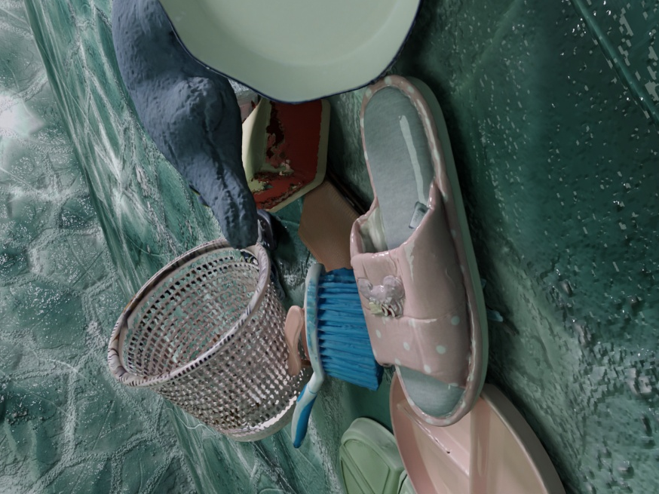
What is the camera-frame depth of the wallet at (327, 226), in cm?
68.8
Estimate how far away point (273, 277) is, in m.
0.923
